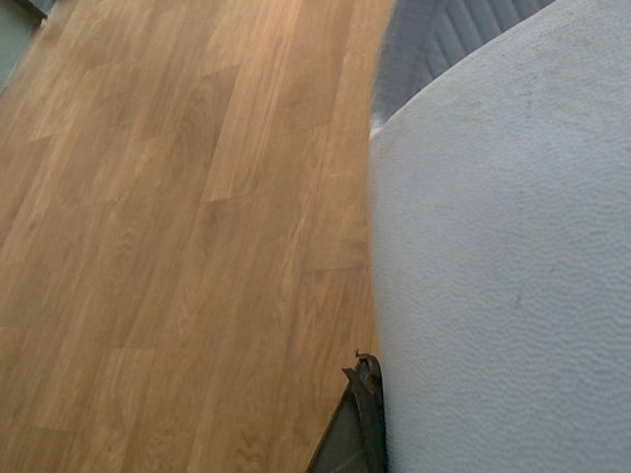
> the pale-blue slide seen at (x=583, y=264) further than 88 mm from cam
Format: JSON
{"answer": false}
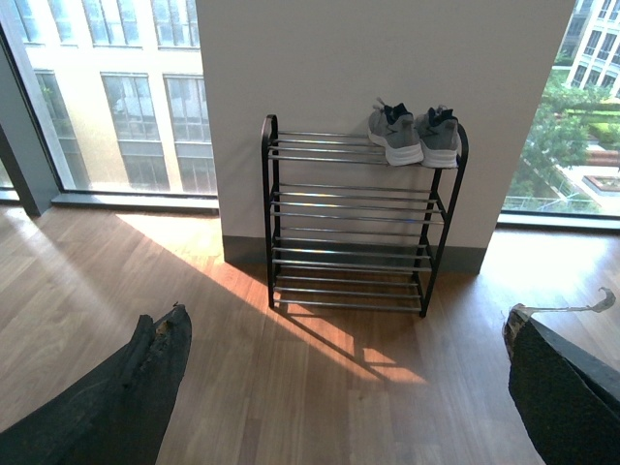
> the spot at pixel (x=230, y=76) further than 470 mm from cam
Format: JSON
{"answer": true}
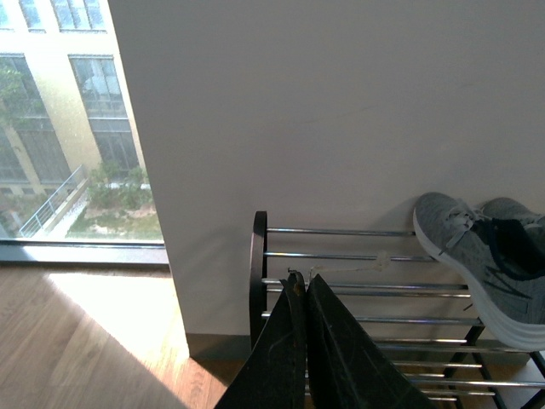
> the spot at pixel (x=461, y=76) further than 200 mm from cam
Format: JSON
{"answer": true}
